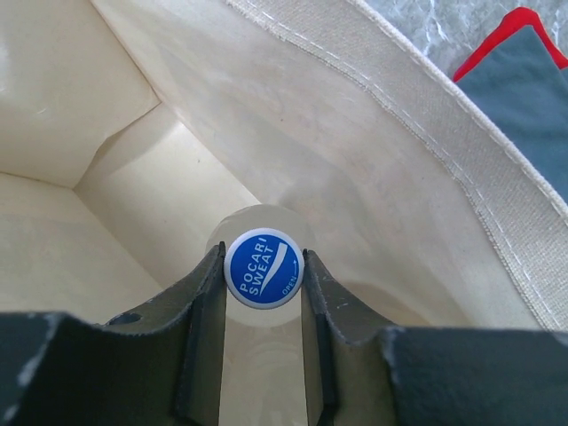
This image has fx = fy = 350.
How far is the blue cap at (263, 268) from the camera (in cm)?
12.4
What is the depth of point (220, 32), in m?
0.12
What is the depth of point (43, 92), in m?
0.20
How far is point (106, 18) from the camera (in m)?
0.19
